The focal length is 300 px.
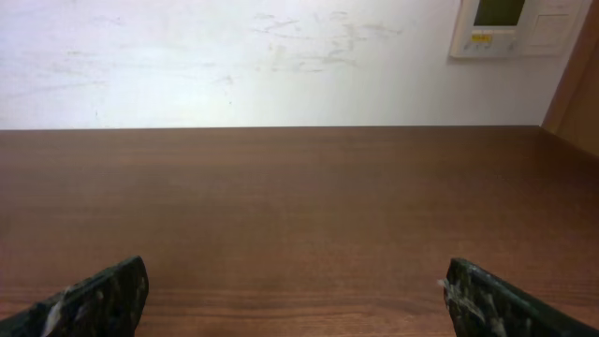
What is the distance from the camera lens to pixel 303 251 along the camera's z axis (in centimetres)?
33.2

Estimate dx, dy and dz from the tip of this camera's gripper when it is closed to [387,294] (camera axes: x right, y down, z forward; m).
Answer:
(0.086, 0.085, 0.191)

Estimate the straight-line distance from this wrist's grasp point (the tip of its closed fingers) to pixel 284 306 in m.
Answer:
0.201

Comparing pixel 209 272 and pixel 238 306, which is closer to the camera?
pixel 238 306

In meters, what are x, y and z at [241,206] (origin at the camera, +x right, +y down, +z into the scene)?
(-0.073, 0.051, 0.398)

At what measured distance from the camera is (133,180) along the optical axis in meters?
0.450

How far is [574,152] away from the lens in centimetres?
54.4

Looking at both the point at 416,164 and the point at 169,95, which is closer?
the point at 416,164

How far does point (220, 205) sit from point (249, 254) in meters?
0.098

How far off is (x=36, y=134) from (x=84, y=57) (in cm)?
19.0

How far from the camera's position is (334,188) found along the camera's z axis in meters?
0.437

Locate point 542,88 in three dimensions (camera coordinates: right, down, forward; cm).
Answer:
(49.7, -15.9, 60.9)

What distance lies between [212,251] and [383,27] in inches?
18.45

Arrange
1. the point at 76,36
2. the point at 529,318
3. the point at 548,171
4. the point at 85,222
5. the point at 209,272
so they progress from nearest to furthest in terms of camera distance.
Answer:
the point at 529,318 < the point at 209,272 < the point at 85,222 < the point at 548,171 < the point at 76,36

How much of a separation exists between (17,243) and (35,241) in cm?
1.6

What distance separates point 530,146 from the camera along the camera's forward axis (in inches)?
22.26

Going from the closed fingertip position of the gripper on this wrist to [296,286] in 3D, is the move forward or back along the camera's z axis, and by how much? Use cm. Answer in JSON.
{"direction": "forward", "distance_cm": 19.7}

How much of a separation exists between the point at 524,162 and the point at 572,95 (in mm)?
206

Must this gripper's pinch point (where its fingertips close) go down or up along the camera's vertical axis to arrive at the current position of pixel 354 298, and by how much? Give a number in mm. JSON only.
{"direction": "down", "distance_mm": 87}

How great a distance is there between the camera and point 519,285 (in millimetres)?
294

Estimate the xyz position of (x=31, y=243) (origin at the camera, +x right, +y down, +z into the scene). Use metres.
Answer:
(-0.297, 0.086, 0.337)

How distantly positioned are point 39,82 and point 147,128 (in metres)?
0.199

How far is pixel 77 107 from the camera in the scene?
1.923 ft

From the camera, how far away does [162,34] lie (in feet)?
1.734

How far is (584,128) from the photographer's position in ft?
1.828

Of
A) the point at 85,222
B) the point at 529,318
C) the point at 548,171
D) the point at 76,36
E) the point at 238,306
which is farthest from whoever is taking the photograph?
the point at 76,36

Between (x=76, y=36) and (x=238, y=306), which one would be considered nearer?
(x=238, y=306)
